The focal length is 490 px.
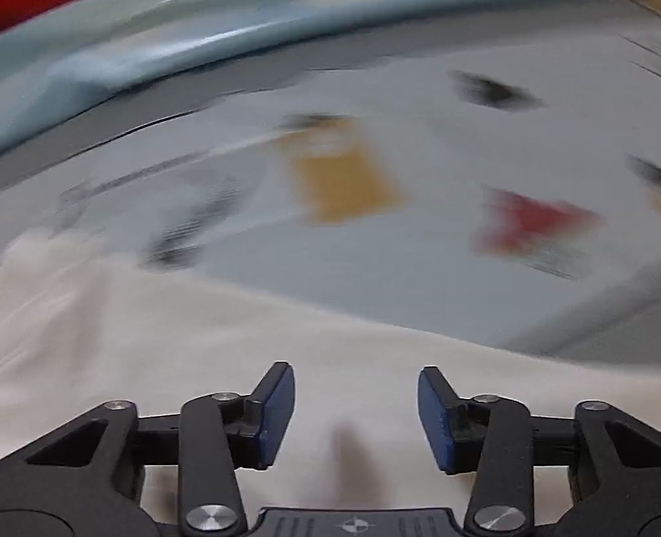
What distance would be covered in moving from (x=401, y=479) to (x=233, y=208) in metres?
0.22

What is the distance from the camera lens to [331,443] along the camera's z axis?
0.752 feet

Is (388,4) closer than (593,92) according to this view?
No

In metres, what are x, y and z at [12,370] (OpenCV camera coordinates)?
(-0.214, 0.068, 0.273)

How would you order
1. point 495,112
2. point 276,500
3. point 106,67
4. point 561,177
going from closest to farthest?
point 276,500 < point 561,177 < point 495,112 < point 106,67

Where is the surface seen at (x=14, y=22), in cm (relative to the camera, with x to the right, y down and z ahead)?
(-43.3, -32.8, 49.9)

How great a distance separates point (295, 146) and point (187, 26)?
0.29 m

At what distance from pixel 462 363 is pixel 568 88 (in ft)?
1.03

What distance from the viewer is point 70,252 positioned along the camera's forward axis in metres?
0.34

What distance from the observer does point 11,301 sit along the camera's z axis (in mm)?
313

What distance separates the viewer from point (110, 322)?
0.29m

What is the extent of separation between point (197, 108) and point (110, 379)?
278 mm

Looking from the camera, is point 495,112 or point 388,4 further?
point 388,4

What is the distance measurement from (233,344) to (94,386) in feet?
0.30

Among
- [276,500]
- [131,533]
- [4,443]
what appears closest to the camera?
[131,533]

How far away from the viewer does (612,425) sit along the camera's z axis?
0.08 meters

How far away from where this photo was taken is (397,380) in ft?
0.81

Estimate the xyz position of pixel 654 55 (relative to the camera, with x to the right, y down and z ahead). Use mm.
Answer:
(380, -253, 445)

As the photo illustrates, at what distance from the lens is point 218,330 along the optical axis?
279mm

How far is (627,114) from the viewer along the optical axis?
1.227ft

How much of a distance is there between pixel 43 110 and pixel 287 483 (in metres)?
0.45

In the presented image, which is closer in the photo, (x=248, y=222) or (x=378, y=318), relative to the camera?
(x=378, y=318)

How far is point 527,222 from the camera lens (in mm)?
305
